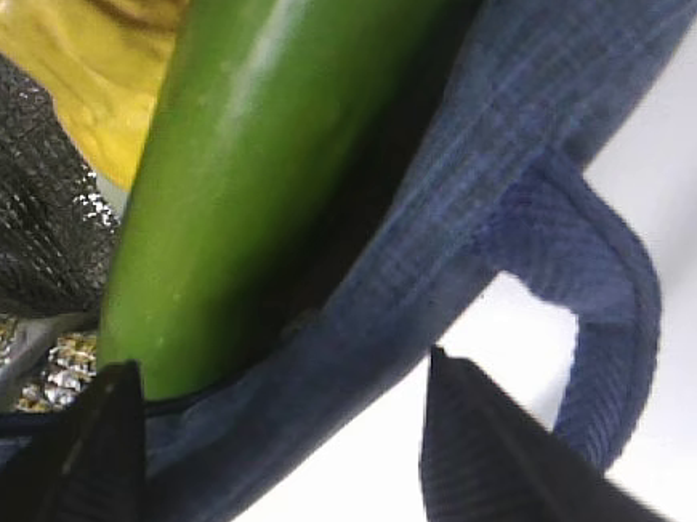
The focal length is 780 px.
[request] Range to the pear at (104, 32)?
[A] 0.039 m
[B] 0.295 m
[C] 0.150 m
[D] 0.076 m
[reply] C
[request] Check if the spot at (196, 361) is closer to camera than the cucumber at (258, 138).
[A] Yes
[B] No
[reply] B
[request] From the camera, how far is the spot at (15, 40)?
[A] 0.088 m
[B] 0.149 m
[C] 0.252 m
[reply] B
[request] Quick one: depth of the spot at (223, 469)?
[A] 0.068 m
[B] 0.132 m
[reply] B
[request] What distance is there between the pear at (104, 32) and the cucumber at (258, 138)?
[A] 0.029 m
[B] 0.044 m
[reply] B
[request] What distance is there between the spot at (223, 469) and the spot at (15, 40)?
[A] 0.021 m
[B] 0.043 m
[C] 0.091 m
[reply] C
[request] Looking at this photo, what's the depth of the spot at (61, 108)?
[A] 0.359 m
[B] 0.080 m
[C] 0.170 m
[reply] C
